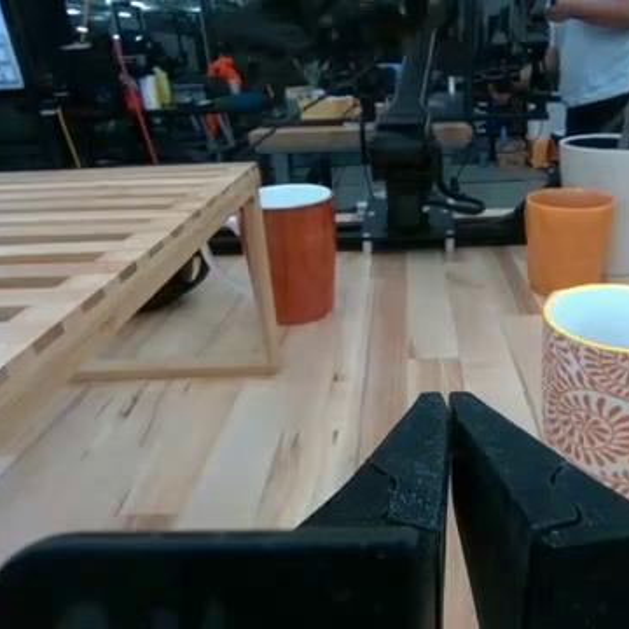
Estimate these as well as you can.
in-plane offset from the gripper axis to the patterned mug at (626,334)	13 centimetres right; 7 centimetres down
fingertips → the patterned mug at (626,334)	28 centimetres
